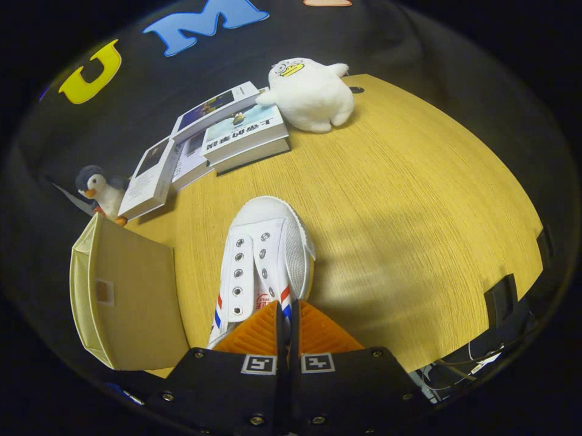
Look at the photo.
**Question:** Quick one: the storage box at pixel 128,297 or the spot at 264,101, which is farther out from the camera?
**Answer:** the spot at 264,101

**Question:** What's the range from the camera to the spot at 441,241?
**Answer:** 20.4 cm

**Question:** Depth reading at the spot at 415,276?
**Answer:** 19.9 cm

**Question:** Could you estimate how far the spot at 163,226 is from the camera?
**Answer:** 38.3 cm

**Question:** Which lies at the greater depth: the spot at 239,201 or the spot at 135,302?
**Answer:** the spot at 239,201

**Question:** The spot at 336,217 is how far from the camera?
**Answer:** 26.8 cm

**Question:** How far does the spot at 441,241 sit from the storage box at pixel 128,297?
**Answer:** 43.0 cm

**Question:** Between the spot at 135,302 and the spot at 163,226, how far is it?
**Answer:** 23.5 cm

